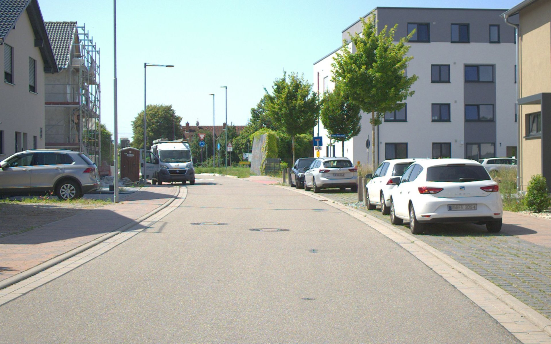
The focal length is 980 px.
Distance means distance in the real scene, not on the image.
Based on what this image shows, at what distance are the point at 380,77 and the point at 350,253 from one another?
15152 mm

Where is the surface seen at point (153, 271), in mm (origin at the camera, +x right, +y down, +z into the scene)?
(-1571, 1340, 12871)

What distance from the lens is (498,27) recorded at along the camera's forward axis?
72.1 meters

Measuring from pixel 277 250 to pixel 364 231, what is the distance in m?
4.67

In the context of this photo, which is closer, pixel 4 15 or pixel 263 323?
pixel 263 323

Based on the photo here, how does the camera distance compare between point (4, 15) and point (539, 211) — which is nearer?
point (539, 211)

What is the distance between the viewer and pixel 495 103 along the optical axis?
237 ft

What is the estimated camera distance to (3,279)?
37.9ft

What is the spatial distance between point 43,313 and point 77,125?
1729 inches

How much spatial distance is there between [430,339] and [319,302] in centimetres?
215

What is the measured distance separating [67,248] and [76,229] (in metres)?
3.82

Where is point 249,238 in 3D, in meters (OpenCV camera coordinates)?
(-0.45, 1.28, 18.21)

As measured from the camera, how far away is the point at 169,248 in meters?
16.0

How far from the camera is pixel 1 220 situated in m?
21.4

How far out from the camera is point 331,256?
50.2 feet

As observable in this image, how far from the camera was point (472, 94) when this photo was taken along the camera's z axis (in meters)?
71.9

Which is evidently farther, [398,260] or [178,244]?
[178,244]

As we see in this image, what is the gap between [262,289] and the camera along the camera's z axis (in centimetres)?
1136

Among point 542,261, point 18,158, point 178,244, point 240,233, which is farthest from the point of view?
point 18,158

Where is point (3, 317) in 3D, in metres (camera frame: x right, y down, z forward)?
(-2.47, 1.35, 9.00)

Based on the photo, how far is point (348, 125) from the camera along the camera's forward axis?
202 feet

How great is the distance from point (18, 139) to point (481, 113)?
161 feet

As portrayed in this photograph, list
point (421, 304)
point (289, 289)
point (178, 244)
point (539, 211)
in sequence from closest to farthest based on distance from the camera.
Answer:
point (421, 304)
point (289, 289)
point (178, 244)
point (539, 211)
